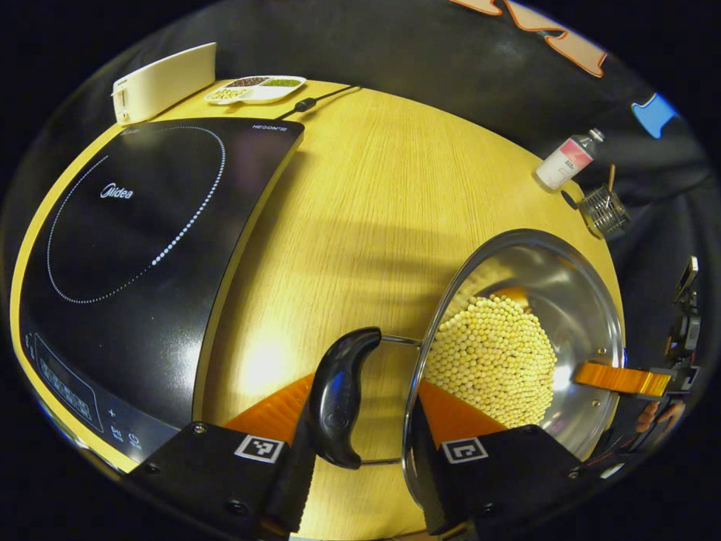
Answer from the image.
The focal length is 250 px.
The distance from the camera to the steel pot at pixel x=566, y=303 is 18.1cm.
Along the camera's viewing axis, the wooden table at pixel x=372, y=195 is 23.1cm out.
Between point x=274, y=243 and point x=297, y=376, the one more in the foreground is point x=297, y=376.
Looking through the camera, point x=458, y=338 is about 18.1cm away.
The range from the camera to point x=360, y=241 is 20.6cm.
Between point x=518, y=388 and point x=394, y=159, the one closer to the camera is point x=518, y=388.
